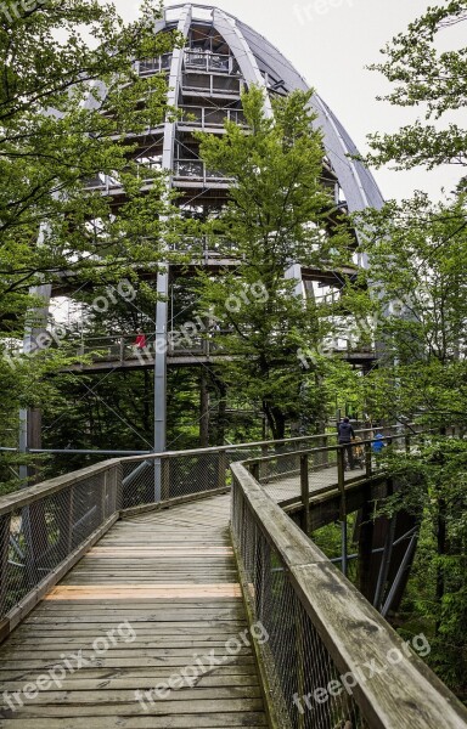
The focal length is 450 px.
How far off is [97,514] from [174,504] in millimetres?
3321

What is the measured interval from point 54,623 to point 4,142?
6439 mm

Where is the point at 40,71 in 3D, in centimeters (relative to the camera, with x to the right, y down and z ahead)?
(-253, -385, 595)

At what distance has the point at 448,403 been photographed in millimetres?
7629

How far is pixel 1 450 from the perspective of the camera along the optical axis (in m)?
17.9

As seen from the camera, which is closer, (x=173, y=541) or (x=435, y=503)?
(x=173, y=541)

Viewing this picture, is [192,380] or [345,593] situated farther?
[192,380]

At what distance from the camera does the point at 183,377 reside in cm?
2239

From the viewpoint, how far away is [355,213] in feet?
27.9

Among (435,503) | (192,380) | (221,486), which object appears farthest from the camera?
(192,380)

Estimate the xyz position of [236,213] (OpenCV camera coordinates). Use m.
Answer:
(0.09, -4.49, 13.44)

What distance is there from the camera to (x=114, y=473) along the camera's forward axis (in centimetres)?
830

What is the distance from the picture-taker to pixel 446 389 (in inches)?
306

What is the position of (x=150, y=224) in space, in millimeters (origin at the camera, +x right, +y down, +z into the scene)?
(-1592, -2684, 8664)

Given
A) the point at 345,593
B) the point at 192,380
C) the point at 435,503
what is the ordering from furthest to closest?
the point at 192,380, the point at 435,503, the point at 345,593

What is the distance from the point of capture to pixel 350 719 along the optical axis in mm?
1327

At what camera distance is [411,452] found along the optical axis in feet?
31.8

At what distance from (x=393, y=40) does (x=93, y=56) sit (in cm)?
399

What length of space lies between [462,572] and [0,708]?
326 inches

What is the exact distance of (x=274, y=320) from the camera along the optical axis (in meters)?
12.7

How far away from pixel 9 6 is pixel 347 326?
1000cm

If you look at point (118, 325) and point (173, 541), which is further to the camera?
point (118, 325)

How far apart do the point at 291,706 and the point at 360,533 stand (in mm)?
11831
